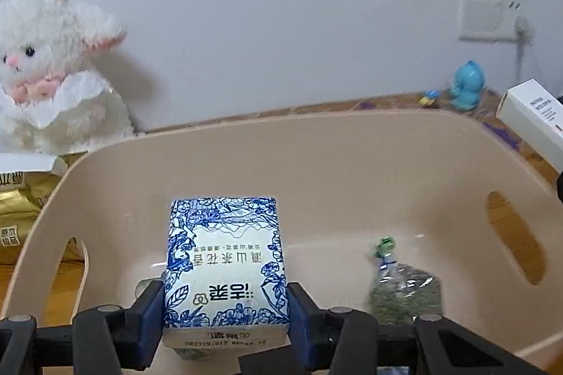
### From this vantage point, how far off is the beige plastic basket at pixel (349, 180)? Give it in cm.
About 31.3 centimeters from the camera.

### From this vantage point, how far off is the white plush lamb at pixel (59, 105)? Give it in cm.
About 38.0 centimeters from the camera.

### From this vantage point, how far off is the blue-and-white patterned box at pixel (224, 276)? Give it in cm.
About 15.0 centimeters from the camera.

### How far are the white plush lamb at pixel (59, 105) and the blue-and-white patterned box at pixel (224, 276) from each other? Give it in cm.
roughly 30.8 centimeters

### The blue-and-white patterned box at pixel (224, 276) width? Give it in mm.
Probably around 45 millimeters.

